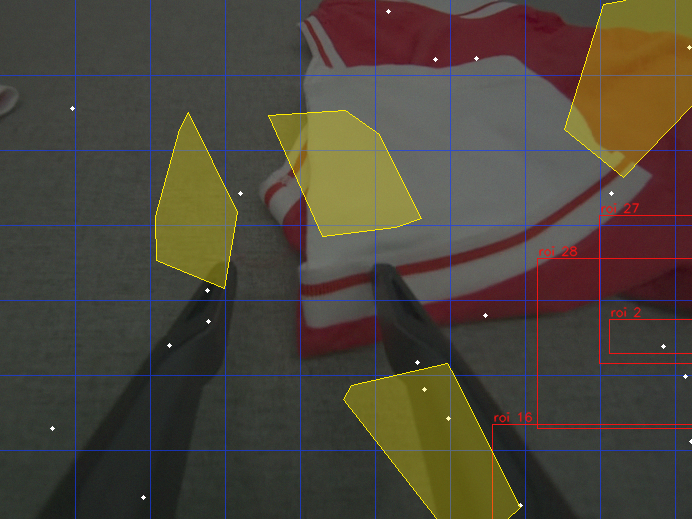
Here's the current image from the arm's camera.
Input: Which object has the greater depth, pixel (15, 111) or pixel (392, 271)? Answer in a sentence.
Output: It would be pixel (15, 111).
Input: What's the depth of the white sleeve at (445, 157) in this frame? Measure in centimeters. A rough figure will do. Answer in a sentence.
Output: It's roughly 14 cm from the lens.
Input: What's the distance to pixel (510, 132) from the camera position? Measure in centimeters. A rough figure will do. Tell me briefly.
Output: 15 cm from the camera.
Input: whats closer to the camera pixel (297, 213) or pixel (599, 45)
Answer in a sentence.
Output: Pixel (297, 213) is closer to the camera.
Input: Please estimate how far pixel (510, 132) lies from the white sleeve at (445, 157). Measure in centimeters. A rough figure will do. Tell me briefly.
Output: About 4 cm apart.
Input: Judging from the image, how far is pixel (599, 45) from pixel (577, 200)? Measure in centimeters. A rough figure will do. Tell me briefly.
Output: 20 cm
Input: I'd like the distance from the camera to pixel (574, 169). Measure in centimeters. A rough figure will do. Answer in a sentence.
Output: Its depth is about 15 cm.
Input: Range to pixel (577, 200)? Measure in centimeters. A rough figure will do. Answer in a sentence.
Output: It's roughly 14 cm from the lens.
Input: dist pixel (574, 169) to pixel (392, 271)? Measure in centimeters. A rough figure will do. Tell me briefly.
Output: roughly 10 cm
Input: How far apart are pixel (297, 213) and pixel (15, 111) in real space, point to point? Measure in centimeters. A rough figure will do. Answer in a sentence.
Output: The distance is about 15 cm.
